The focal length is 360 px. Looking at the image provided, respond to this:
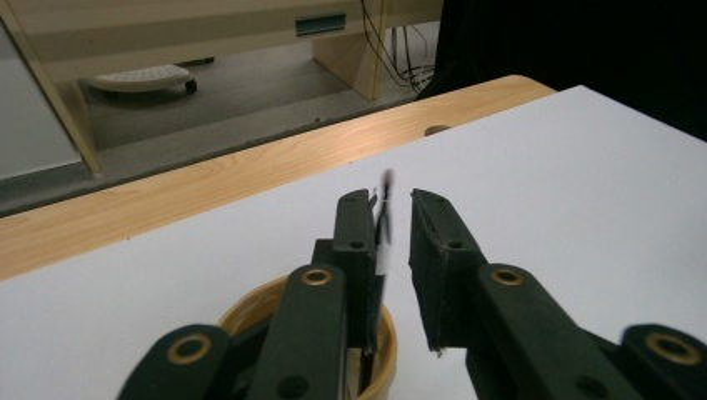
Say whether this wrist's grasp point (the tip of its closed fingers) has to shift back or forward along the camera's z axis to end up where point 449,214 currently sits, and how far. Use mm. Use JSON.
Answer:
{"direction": "back", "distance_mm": 18}

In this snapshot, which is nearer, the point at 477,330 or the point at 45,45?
the point at 477,330

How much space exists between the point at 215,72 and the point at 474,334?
2.020 m

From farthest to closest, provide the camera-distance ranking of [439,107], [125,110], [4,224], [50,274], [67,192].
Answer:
[125,110] > [67,192] > [439,107] > [4,224] > [50,274]

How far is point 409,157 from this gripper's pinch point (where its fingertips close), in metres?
0.268

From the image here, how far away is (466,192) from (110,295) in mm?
293

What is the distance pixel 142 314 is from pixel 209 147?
1240 millimetres

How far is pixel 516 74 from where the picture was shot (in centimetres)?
139.8

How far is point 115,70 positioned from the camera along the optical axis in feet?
3.630

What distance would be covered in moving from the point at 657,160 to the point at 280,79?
168.7 cm

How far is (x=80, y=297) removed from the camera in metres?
0.237

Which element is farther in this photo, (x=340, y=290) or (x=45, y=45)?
(x=45, y=45)

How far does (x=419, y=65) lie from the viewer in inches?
73.69

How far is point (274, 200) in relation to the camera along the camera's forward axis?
0.313m

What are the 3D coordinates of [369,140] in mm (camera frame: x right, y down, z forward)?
(18, -70, 425)

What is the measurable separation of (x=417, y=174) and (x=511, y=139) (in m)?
0.137

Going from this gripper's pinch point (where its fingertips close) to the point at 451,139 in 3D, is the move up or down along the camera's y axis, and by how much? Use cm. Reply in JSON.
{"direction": "up", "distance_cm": 7.6}

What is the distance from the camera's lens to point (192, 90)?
1.645m

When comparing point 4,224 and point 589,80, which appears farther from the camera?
point 589,80

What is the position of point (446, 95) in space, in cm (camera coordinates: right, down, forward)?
(13.2, -15.1, 52.0)

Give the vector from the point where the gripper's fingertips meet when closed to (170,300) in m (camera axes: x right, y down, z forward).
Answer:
(-0.131, 0.059, 0.126)

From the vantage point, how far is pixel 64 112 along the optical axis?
1.072m

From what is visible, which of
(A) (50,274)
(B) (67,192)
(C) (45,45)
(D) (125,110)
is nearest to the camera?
(A) (50,274)

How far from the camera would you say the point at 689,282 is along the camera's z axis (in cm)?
27.5

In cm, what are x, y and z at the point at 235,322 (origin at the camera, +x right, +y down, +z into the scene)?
(-4.9, 5.1, 15.0)

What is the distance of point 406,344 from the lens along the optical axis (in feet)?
0.746

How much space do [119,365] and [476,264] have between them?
0.223 meters
